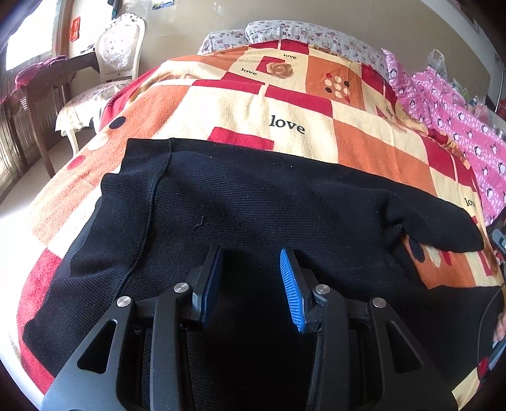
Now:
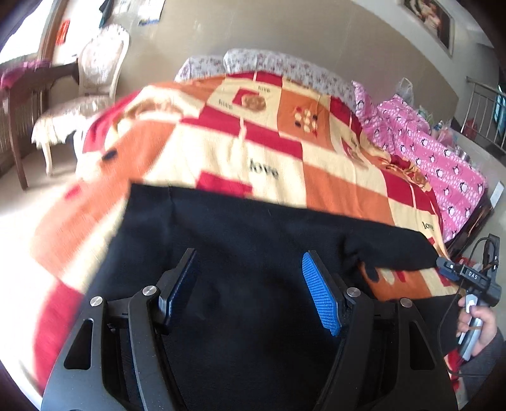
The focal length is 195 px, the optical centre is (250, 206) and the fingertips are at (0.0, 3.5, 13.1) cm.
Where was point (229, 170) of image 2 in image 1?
[247, 126]
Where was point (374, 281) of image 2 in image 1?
[419, 260]
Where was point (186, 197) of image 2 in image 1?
[190, 149]
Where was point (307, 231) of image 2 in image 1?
[339, 192]
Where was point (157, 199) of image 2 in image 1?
[154, 153]
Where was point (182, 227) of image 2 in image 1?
[177, 180]
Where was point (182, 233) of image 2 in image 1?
[176, 187]
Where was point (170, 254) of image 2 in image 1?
[156, 211]
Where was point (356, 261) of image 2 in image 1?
[399, 233]
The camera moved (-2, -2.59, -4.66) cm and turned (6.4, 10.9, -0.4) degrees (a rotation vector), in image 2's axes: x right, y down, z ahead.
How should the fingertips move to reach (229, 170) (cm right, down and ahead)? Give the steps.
In image 1: (247, 126)
Lens distortion: too large to triangulate
Depth by eye ≈ 31.4 cm
Right of the camera ≈ -3.5 cm
Down from the camera ≈ -5.9 cm
From the fingertips = (right, down, depth) − fingertips = (-3.5, -5.9, 31.4) − (0.0, 3.5, 13.1) = (-3.5, -9.4, 18.3) cm
Would closing now pinch that exact spot? no
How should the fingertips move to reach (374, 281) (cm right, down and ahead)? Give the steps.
In image 1: (419, 260)
Lens distortion: too large to triangulate
Depth by eye ≈ 21.5 cm
Right of the camera ≈ 17.1 cm
Down from the camera ≈ 10.3 cm
From the fingertips = (right, down, depth) − fingertips = (17.1, 10.3, 21.5) − (0.0, 3.5, 13.1) = (17.1, 6.8, 8.4) cm
Would closing now pinch that exact spot? no
